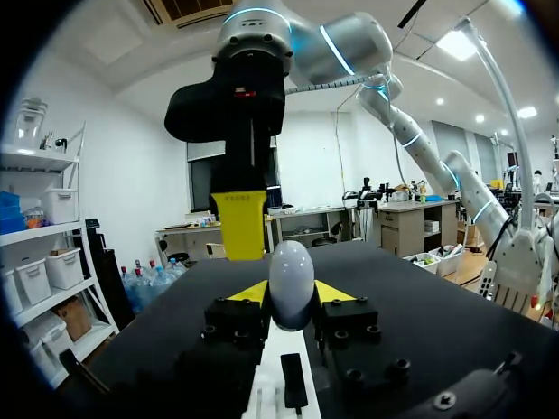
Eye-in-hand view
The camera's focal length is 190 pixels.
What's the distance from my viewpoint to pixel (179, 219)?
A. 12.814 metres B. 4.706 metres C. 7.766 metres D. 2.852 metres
D.
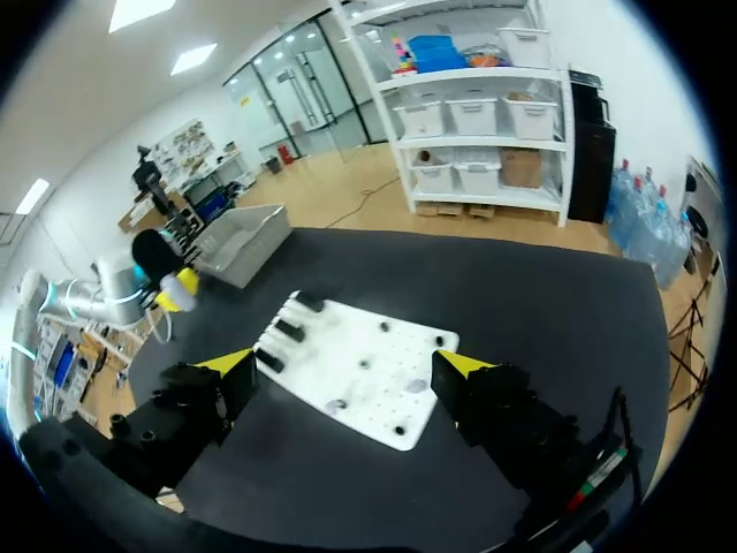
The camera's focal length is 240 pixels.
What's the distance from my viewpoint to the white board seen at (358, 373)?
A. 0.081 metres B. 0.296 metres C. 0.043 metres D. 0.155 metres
B.
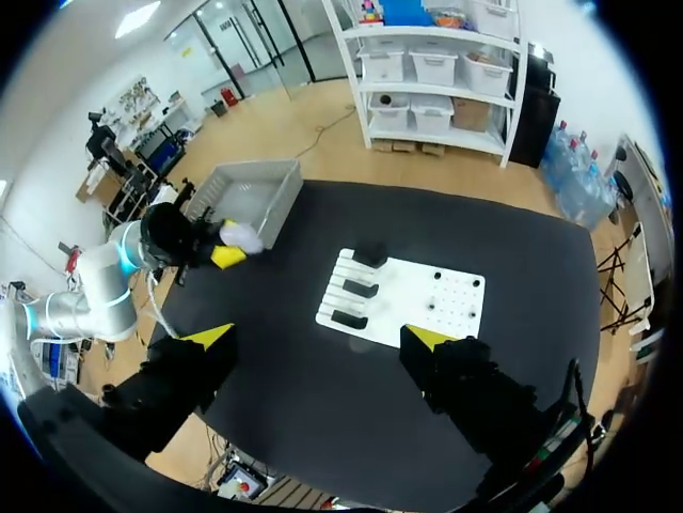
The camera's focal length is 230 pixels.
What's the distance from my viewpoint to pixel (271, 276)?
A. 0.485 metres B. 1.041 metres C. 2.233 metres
A.
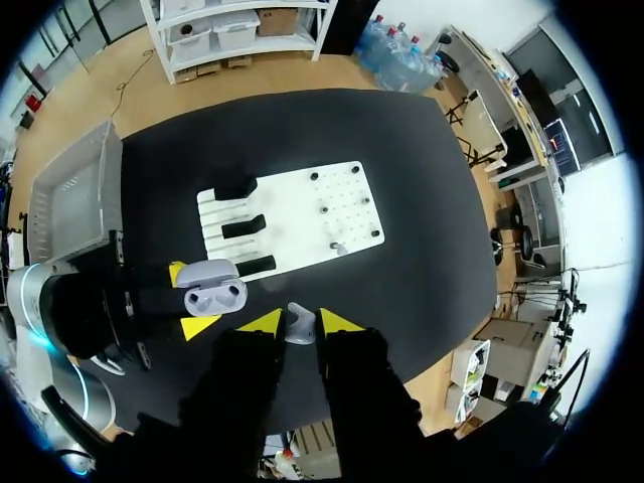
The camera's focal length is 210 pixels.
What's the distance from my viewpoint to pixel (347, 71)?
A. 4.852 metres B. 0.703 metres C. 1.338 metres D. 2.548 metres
C.
